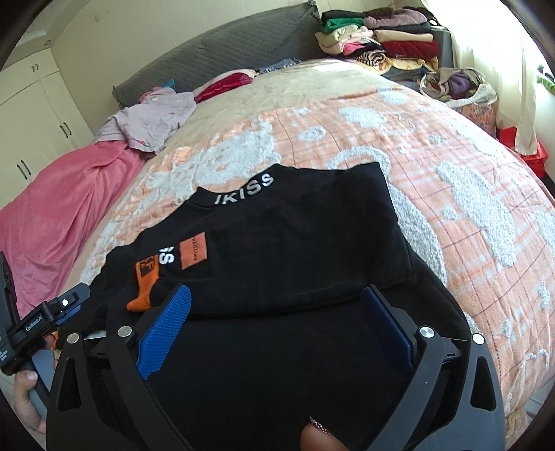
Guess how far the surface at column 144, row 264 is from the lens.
approximately 26.3 cm
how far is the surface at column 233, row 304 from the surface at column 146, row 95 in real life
approximately 178.3 cm
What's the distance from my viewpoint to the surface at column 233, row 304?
approximately 18.8 cm
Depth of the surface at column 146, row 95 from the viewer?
approximately 119.7 cm
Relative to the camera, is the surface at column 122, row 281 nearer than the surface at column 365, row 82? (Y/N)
Y
